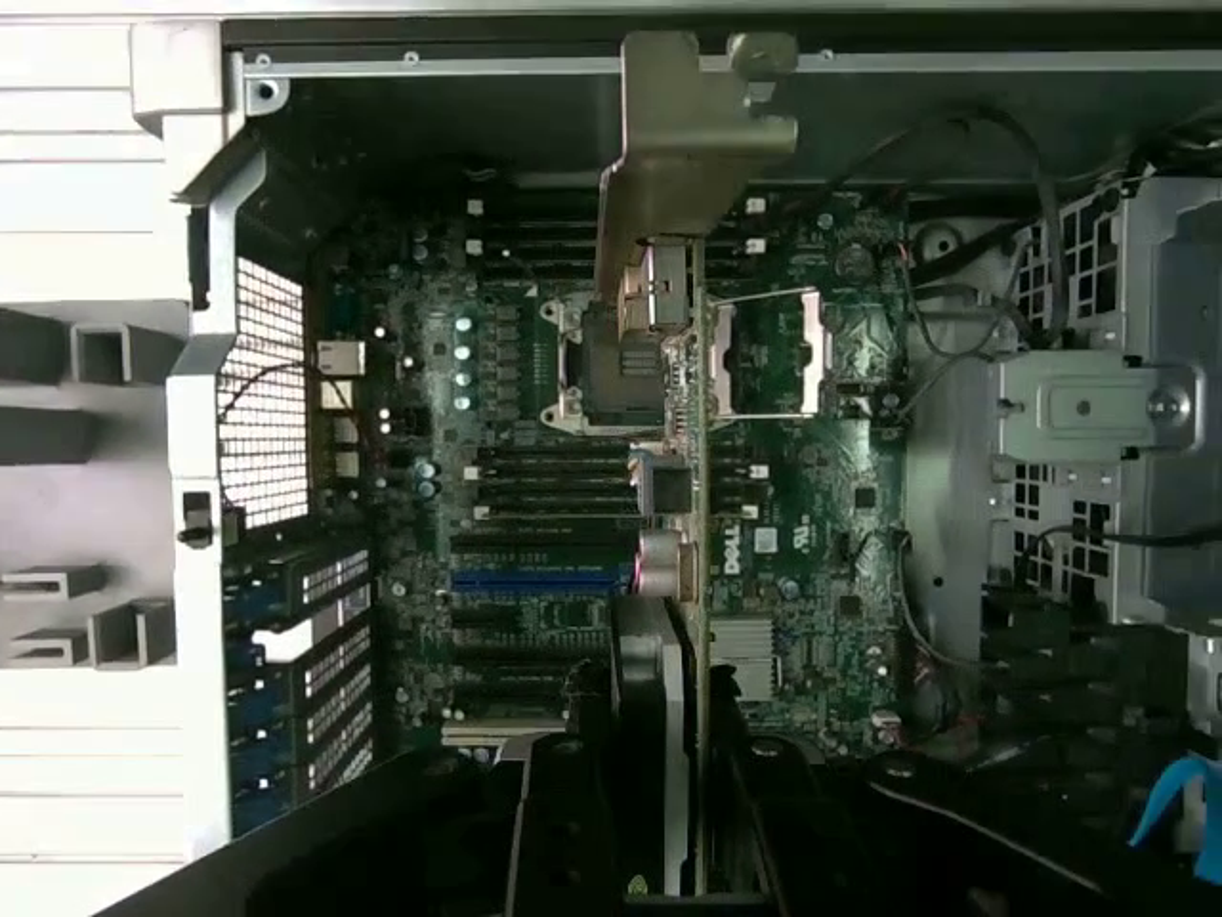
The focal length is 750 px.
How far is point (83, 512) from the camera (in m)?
0.431
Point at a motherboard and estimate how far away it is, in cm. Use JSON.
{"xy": [516, 434], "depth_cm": 40.8}
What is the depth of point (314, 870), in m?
0.079
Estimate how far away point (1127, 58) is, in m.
0.251
